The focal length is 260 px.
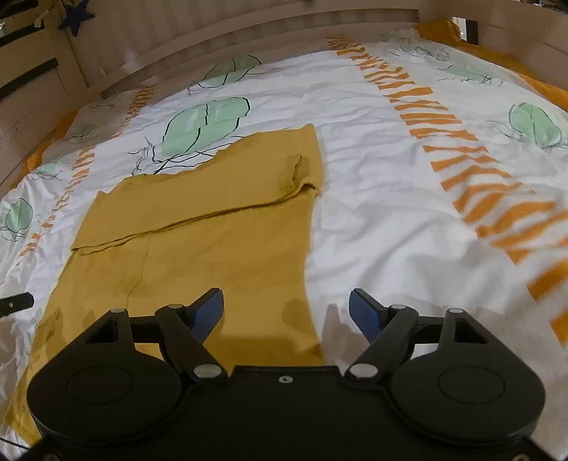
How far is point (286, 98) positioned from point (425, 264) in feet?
1.450

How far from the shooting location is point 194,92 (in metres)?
0.789

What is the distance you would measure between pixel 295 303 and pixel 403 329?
0.114 metres

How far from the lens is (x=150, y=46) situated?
952mm

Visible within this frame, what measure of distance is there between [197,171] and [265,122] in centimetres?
15.4

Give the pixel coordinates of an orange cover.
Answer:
(542, 88)

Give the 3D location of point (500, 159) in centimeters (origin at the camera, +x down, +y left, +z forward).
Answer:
(-8.9, -26.1, 23.7)

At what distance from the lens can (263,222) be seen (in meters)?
0.260

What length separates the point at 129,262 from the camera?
27.9 cm

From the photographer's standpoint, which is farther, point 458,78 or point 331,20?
point 331,20

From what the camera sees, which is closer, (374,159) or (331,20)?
(374,159)

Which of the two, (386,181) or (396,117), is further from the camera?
(396,117)

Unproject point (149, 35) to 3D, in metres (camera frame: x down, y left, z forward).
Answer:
(-0.983, 0.686, 0.906)

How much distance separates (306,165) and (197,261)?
163 millimetres

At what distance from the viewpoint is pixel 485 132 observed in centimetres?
28.7

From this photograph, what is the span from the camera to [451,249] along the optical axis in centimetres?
17.0

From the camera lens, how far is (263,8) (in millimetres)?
865

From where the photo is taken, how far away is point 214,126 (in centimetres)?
49.8
